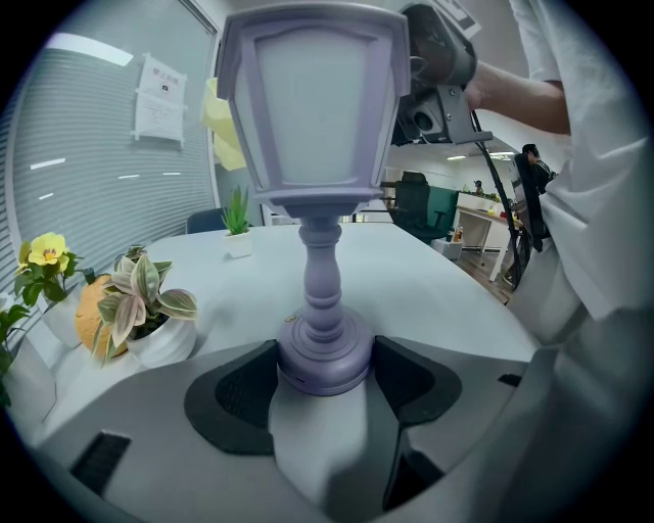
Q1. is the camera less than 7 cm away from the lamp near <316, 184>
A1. yep

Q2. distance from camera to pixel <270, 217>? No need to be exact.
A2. 207 cm

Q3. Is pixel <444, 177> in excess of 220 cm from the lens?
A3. yep

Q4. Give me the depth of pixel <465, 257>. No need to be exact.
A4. 197 cm

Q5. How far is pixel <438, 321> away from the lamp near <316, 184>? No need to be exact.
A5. 17 cm

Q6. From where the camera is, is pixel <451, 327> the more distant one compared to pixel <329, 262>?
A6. yep

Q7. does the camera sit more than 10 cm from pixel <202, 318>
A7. yep

